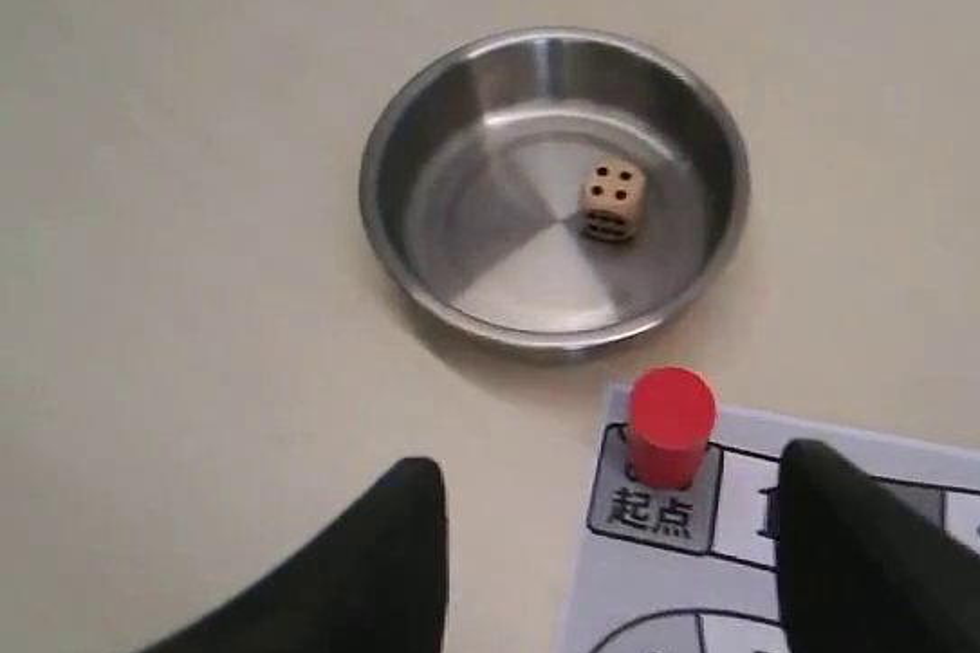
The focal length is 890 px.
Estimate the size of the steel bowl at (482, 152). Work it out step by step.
Physical size ~ 17.6 cm
Edges: (360, 192), (748, 192)
Size in pixels = 748 - 360 = 388 px
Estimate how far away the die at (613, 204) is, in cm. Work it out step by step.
Physical size ~ 3.9 cm
Edges: (613, 159), (613, 240)
Size in pixels = 240 - 159 = 81 px
Depth = focal length * physical size / size in pixels = 890 * 3.9 / 81 = 42.9 cm
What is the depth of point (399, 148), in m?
0.430
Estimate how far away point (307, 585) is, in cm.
8.3
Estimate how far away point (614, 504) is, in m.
0.379
